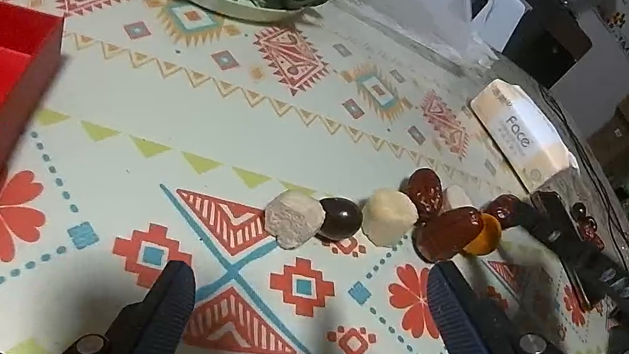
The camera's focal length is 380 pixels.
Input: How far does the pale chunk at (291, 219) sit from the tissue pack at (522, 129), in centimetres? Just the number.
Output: 34.0
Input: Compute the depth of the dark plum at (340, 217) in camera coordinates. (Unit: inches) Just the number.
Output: 8.1
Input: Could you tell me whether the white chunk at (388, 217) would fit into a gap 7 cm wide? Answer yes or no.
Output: Yes.
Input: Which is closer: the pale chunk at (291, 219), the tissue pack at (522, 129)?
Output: pale chunk
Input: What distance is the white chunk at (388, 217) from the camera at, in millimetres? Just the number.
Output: 225
